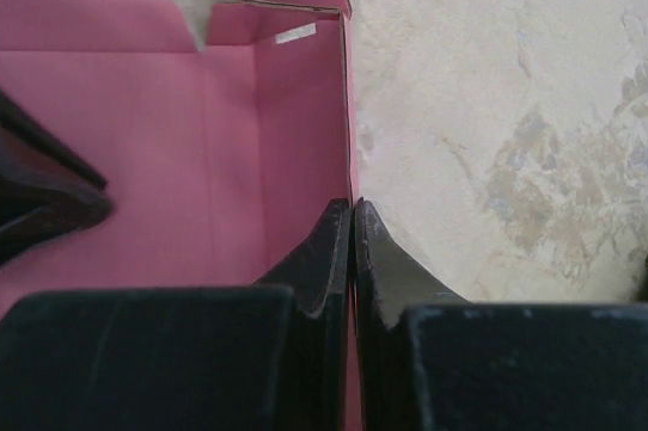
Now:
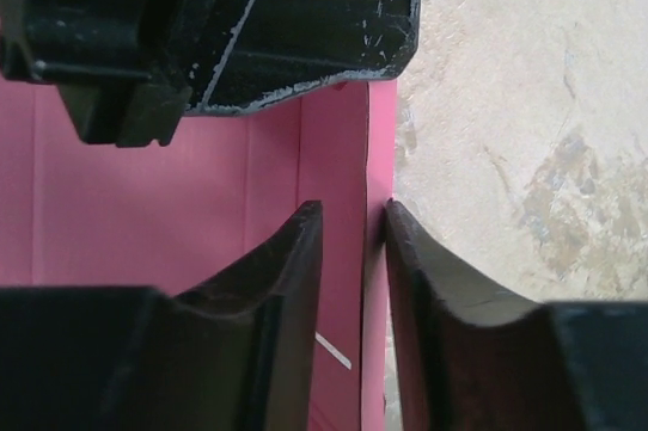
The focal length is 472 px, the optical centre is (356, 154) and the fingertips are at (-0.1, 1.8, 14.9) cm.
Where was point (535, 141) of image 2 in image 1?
[493, 125]
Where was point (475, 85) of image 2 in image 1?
[428, 78]
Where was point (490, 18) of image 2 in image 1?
[438, 8]
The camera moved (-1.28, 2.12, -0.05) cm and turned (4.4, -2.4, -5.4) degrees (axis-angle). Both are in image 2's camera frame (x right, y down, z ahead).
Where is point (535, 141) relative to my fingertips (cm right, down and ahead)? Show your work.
In image 1: (493, 125)
Lens distortion: small
With the camera's turn undone = (493, 125) rotated by (-4.4, 2.4, 5.4) degrees = (515, 175)
Shift in y = 175 - 141 = 34 px
Pixels from centre = 175 - 154 = 21 px
Depth = (focal length * move down - pixels from centre * move ahead) / shift = (472 * 2.12 - 21 * (-0.05)) / 34 = (1000.64 - (-1.05)) / 34 = 1001.69 / 34 = 29.5 cm
Right of the camera = (x - centre x) * depth / focal length = (535 - 356) * 29.5 / 472 = 11.2 cm
Down from the camera = (y - centre y) * depth / focal length = (141 - 154) * 29.5 / 472 = -0.8 cm
Offset = (right, down, depth) - fingertips = (11.2, -0.8, 29.5) - (-0.1, 1.8, 14.9) = (11.3, -2.6, 14.6) cm
If I closed now, would that point be between the fingertips? no
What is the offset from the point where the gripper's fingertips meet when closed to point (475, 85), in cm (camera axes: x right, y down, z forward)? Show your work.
In image 1: (428, 78)
Lens distortion: small
With the camera's turn undone = (428, 78) rotated by (-4.4, 2.4, 5.4) degrees = (453, 122)
Shift in y = 122 - 85 = 37 px
Pixels from centre = 122 - 154 = -32 px
Depth = (focal length * move down - pixels from centre * move ahead) / shift = (472 * 2.12 - (-32) * (-0.05)) / 37 = (1000.64 - 1.6) / 37 = 999.04 / 37 = 27.0 cm
Right of the camera = (x - centre x) * depth / focal length = (475 - 356) * 27.0 / 472 = 6.8 cm
Down from the camera = (y - centre y) * depth / focal length = (85 - 154) * 27.0 / 472 = -3.9 cm
Offset = (right, down, depth) - fingertips = (6.8, -3.9, 27.0) - (-0.1, 1.8, 14.9) = (6.9, -5.7, 12.1) cm
If I closed now, would that point be between the fingertips? no
